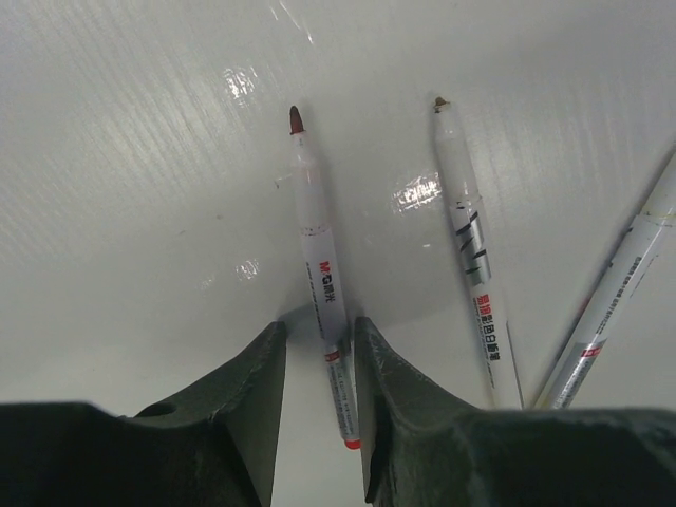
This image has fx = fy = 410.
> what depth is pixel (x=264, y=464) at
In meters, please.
0.10 meters.
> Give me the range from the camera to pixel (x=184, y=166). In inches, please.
5 inches.
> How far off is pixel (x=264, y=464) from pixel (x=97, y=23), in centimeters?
11 centimeters.
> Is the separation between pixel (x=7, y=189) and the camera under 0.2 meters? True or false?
True.
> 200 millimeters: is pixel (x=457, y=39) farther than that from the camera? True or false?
False.
